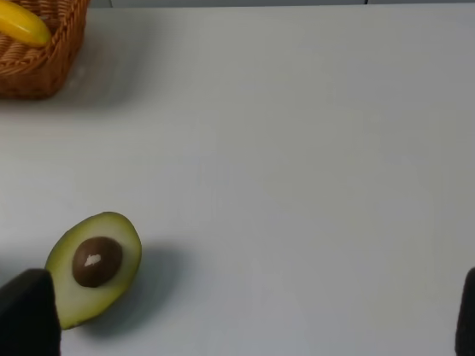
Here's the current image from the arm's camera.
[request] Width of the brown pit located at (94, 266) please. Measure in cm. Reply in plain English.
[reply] roughly 3.5 centimetres
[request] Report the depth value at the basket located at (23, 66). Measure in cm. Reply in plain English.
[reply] The camera is 49.9 centimetres from the basket located at (23, 66).
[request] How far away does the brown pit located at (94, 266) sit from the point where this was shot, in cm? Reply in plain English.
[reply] That's 37.7 centimetres.
